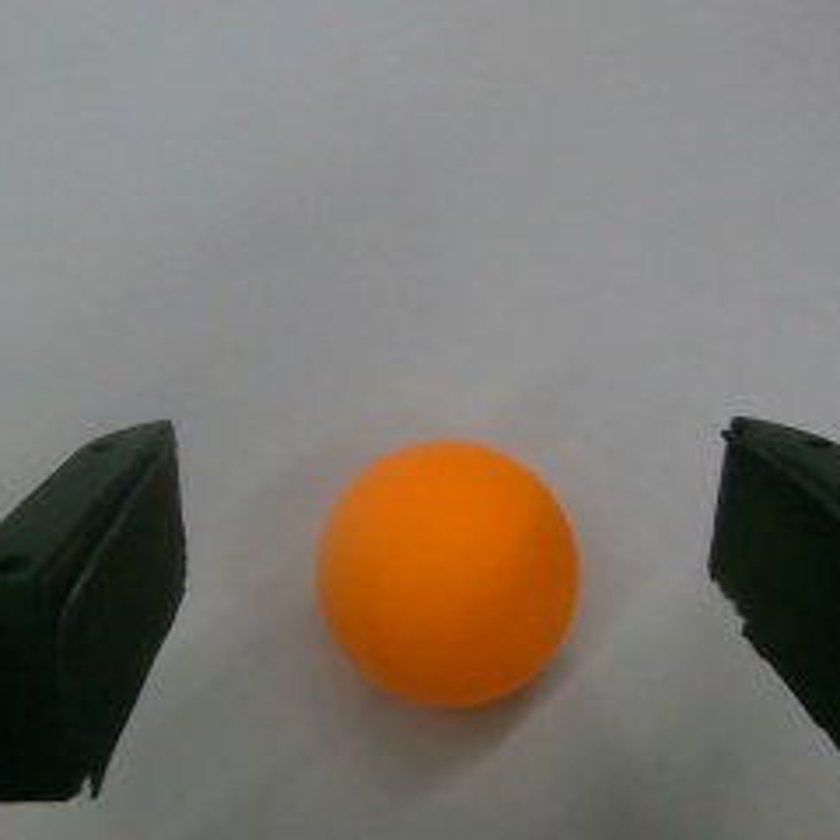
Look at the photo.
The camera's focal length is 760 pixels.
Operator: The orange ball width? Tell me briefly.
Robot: I'd say 3.7 cm.
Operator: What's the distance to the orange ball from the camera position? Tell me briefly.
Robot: 10.3 cm.
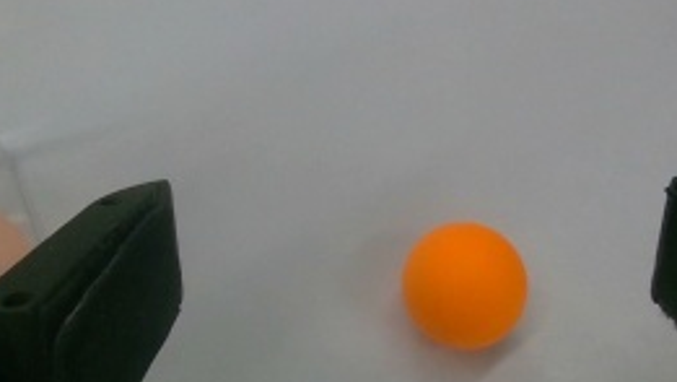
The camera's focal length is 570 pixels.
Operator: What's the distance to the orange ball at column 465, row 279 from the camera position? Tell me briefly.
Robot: 16.8 cm.
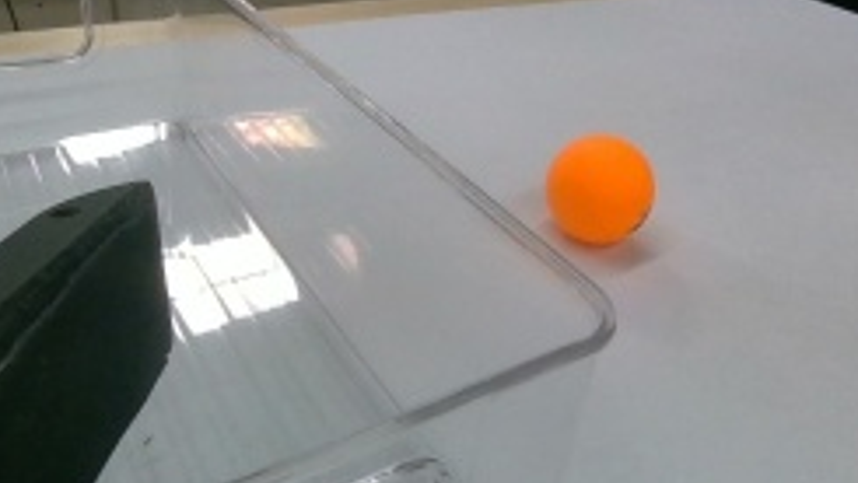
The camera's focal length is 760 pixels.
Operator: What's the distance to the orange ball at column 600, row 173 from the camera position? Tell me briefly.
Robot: 27.0 cm.
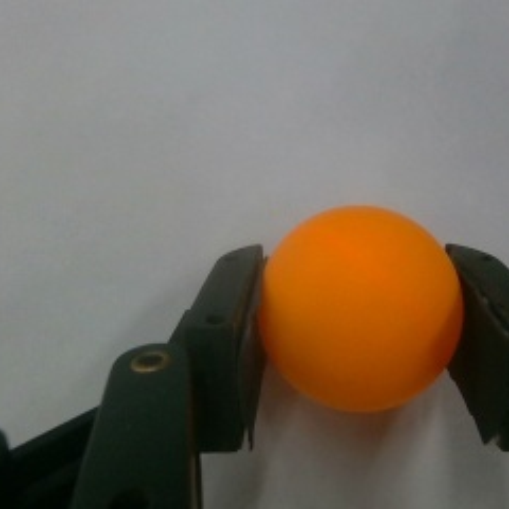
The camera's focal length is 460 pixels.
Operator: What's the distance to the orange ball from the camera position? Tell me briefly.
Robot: 6.7 cm.
